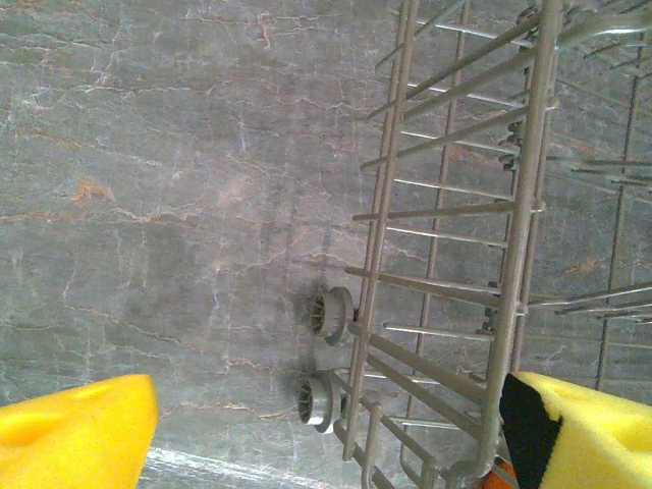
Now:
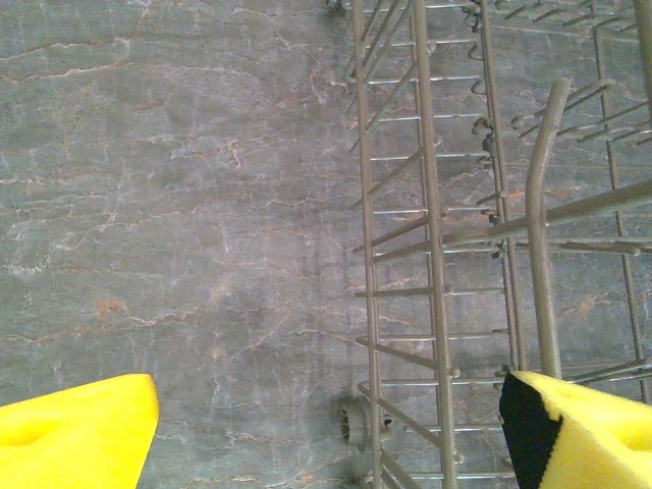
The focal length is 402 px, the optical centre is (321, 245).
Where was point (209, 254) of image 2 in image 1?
[222, 148]
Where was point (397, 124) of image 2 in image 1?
[448, 39]
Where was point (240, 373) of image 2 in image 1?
[245, 292]
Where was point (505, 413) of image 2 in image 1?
on the gripper
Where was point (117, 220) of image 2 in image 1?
[109, 83]
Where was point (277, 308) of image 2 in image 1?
[293, 224]
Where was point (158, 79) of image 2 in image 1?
out of view
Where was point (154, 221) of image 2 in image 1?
[157, 94]
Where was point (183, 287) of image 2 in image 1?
[187, 183]
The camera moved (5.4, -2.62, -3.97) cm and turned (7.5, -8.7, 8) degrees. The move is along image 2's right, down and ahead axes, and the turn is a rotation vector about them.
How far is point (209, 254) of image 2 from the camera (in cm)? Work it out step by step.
In image 1: (222, 148)
Lens distortion: small
Corrected for the turn = (222, 148) rotated by (-7.5, 8.7, -8) degrees = (278, 214)
Disparity in x = 278 − 209 = 69 px
Pixels from centre = 278 − 321 = -43 px
Depth = (focal length × move right − pixels from centre × move ahead) / disparity = (402 × 5.4 − (-43) × (-3.97)) / 69 = (2170.8 − 170.71) / 69 = 2000.09 / 69 = 29.0 cm
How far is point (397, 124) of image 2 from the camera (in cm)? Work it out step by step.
In image 1: (448, 39)
Lens distortion: small
Corrected for the turn = (448, 39) rotated by (-7.5, 8.7, -8) degrees = (482, 73)
Disparity in x = 482 − 397 = 85 px
Pixels from centre = 482 − 321 = 161 px
Depth = (focal length × move right − pixels from centre × move ahead) / disparity = (402 × 5.4 − 161 × (-3.97)) / 85 = (2170.8 − (-639.17)) / 85 = 2809.97 / 85 = 33.1 cm
